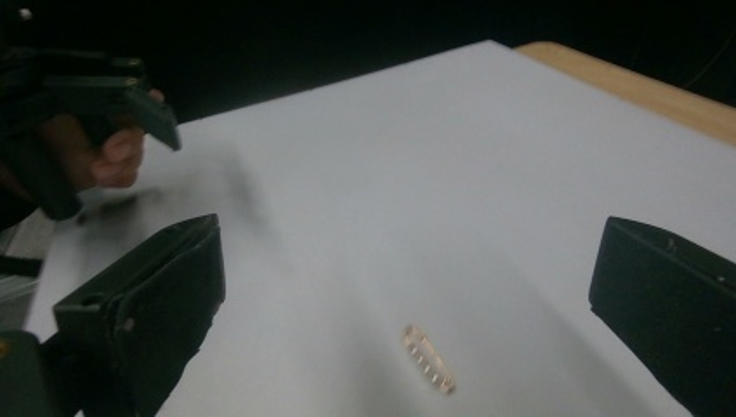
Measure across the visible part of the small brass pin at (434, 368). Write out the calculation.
Real size: about 3.9 cm
Edges: (405, 327), (451, 392)
Apparent size = sqrt((451 - 405)^2 + (392 - 327)^2) = 80 px
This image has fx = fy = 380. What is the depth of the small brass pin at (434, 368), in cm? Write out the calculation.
Distance from the camera = focal length * real size / apparent size = 380 * 3.9 / 80 = 18.5 cm
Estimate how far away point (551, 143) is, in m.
0.315
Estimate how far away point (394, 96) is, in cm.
40.2
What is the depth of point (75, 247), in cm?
27.5
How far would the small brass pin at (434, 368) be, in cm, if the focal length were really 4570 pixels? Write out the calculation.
Distance from the camera = focal length * real size / apparent size = 4570 * 3.9 / 80 = 222.8 cm
